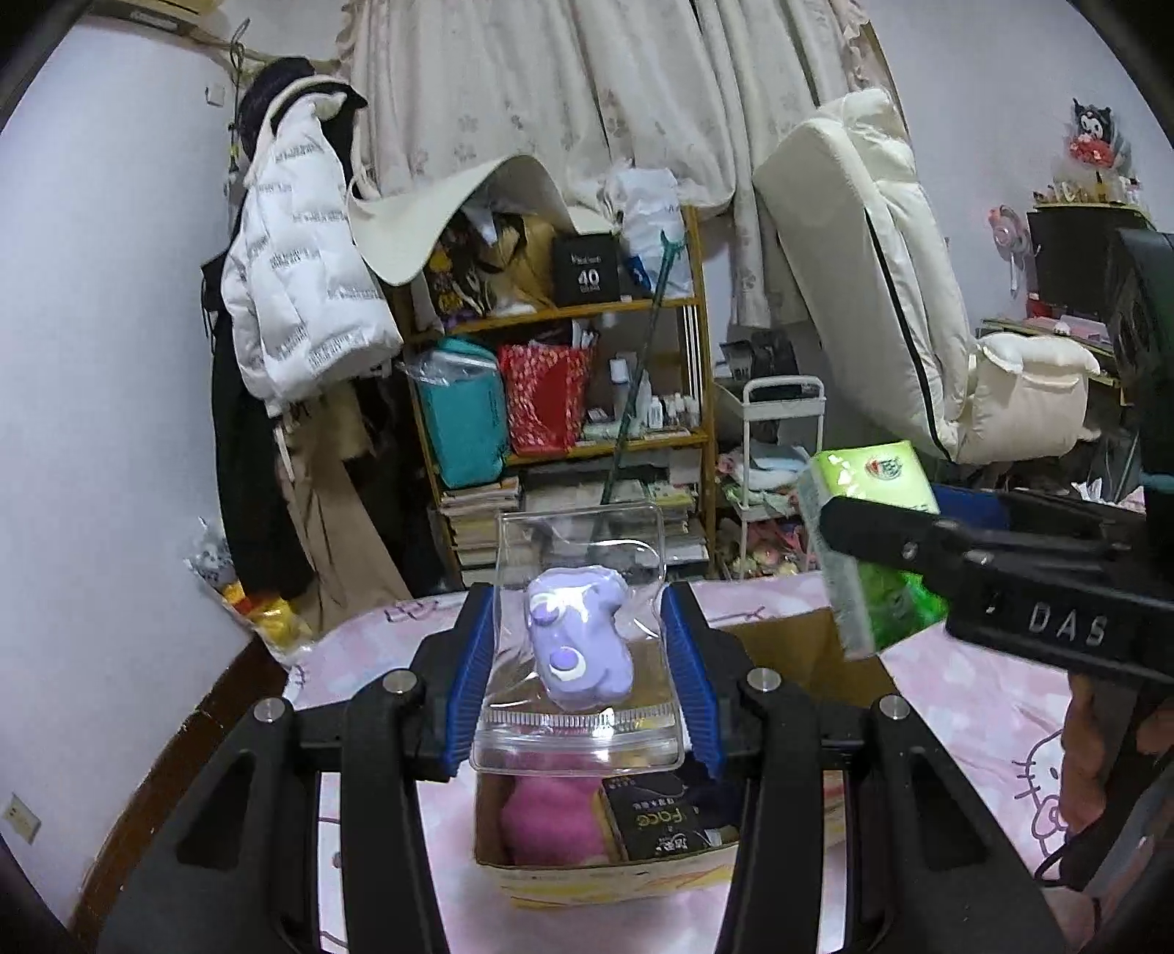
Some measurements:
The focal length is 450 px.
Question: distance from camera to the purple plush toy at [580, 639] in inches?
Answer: 4.6 in.

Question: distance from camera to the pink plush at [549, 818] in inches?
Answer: 7.6 in.

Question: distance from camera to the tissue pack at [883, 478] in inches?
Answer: 5.4 in.

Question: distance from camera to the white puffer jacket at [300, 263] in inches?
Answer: 24.1 in.

